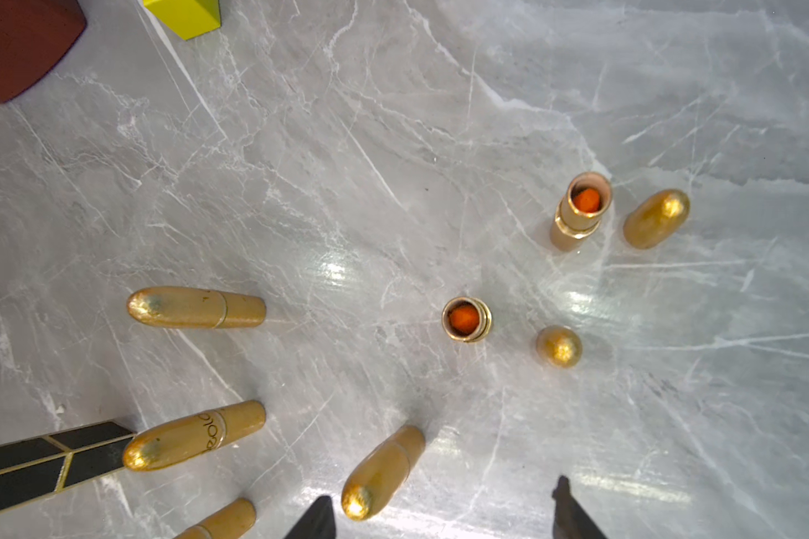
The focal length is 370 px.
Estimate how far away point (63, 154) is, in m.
0.266
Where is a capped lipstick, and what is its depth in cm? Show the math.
Pixel: (381, 470)
Endpoints: (364, 458), (400, 485)
Size in the image = √((400 - 364)² + (485 - 458)²) = 45 px
Real size ≈ 1.9 cm
Distance from the camera = focal length × real size / size in the image = 370 × 1.9 / 45 = 15.6 cm
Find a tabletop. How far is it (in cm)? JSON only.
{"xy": [758, 468], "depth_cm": 17.4}
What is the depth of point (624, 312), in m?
0.189
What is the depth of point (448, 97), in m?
0.214
